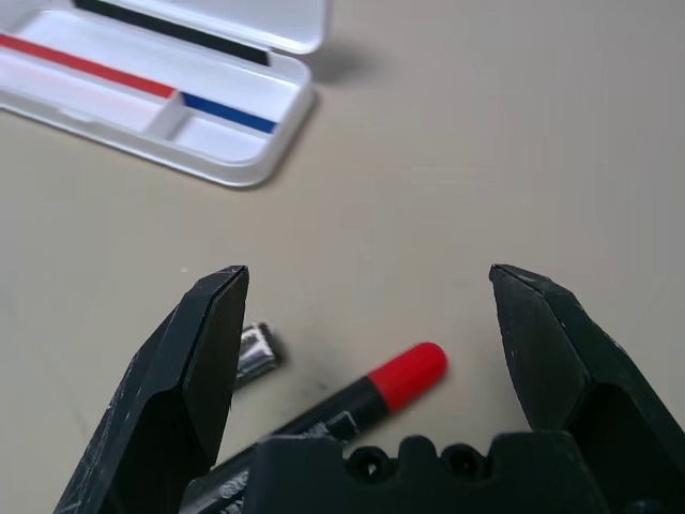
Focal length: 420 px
Report the depth value at the marker near x=400, y=376.
[A] 159 millimetres [B] 43 millimetres [C] 103 millimetres [D] 67 millimetres
[A]

Is the separation between the spot at pixel x=112, y=383 and the camera under 80 millimetres?
[A] No [B] Yes
[A]

How far is the spot at pixel x=19, y=44 from me, looking through this camera?
[A] 533 millimetres [B] 115 millimetres [C] 248 millimetres
[C]

Compared with the spot at pixel x=404, y=383, is the spot at pixel x=543, y=134 closer to the camera?
[A] No [B] Yes
[A]

What depth does the camera see the spot at pixel x=672, y=269 at?
[A] 131 millimetres [B] 495 millimetres [C] 204 millimetres [D] 318 millimetres
[C]

Find the depth of the spot at pixel x=648, y=147.
[A] 347 millimetres [B] 246 millimetres [C] 490 millimetres
[B]

The spot at pixel x=19, y=429 — depth?
[A] 27 millimetres [B] 49 millimetres [C] 87 millimetres [D] 155 millimetres
[D]

